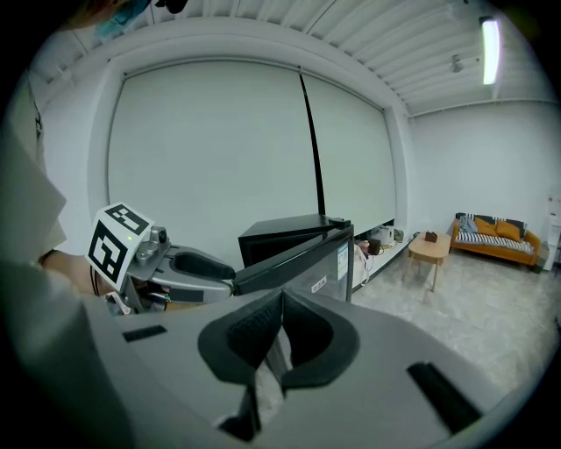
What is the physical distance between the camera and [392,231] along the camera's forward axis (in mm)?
1558

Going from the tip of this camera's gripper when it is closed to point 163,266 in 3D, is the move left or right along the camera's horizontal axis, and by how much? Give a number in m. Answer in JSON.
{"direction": "left", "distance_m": 0.146}

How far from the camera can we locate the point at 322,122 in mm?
1148

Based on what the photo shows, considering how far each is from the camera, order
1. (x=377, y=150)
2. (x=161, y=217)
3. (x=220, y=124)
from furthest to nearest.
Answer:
1. (x=377, y=150)
2. (x=220, y=124)
3. (x=161, y=217)

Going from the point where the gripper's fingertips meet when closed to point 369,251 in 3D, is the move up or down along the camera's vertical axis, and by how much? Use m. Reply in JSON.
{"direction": "down", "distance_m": 0.276}

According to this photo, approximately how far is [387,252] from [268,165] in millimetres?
1920

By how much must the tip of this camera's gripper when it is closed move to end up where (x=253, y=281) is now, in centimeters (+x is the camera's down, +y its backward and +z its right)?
(3.5, -8.6, -3.8)

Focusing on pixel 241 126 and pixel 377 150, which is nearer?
pixel 241 126

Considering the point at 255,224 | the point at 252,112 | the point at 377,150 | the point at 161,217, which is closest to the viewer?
the point at 255,224

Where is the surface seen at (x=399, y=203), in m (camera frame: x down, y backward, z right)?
(-0.390, -1.913, 2.084)

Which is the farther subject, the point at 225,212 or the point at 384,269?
the point at 384,269

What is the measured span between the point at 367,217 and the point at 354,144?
0.954 meters

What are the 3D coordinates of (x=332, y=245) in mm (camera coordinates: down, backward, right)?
(54, -325, 127)

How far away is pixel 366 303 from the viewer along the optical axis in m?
1.178

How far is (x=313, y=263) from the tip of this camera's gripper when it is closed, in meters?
0.170

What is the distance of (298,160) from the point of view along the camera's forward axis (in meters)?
1.122

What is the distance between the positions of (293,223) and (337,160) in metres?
1.103

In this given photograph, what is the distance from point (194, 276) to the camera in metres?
0.142

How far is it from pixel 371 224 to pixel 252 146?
5.755 ft

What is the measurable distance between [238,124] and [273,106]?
37.9 centimetres

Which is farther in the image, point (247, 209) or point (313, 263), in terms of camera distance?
point (247, 209)

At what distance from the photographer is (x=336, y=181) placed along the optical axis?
1293 mm

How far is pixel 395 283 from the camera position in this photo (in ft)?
4.398

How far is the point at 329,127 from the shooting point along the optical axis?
119.0 cm

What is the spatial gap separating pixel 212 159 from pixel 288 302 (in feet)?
3.462

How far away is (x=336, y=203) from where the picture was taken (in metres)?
1.324

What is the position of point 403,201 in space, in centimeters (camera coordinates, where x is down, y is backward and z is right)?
(-41.2, -183.3, 211.6)
